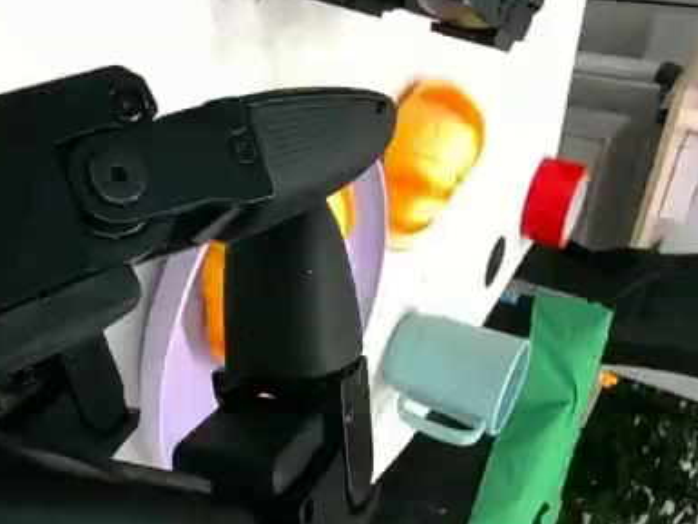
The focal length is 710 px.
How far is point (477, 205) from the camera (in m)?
0.644
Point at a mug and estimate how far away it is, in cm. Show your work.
Position in the image: (454, 374)
Opposite edges: (379, 362), (516, 399)
Apparent span = sqrt((516 - 379)^2 + (399 - 362)^2) = 142 px
Physical span: about 11.6 cm
Depth = focal length * physical span / apparent span = 710 * 11.6 / 142 = 58.0 cm
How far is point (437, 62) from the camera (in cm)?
45.8
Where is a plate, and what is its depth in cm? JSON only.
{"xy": [162, 374], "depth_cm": 26.8}
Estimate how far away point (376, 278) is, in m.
0.417
